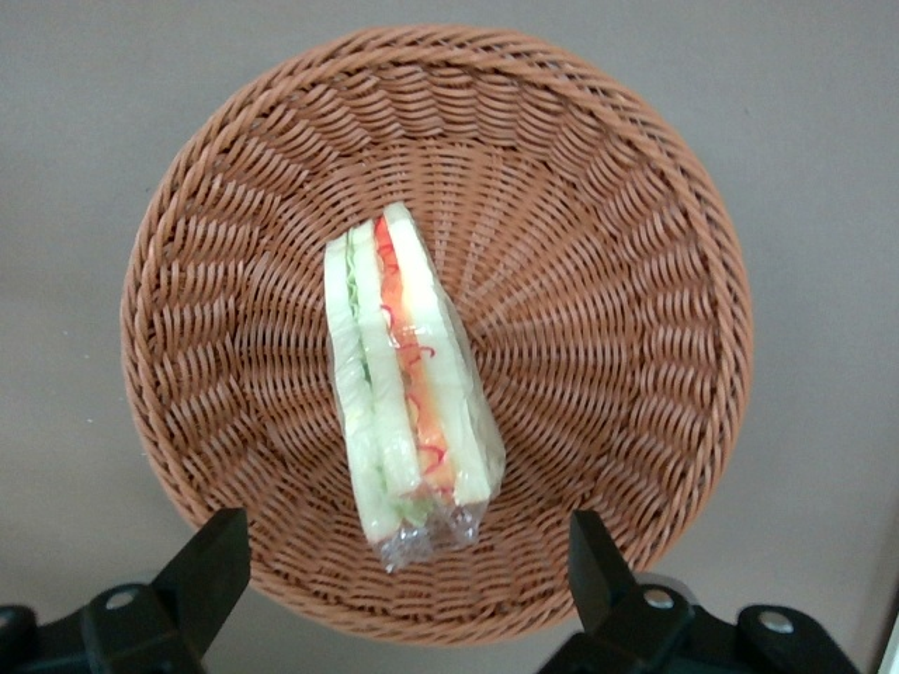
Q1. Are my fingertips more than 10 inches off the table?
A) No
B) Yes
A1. A

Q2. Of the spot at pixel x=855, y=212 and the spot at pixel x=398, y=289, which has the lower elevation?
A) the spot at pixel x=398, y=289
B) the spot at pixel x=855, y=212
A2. B

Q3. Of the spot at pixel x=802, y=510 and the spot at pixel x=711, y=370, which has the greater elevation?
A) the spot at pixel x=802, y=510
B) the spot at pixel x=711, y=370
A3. B

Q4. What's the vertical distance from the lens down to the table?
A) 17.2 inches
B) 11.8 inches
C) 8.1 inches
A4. B

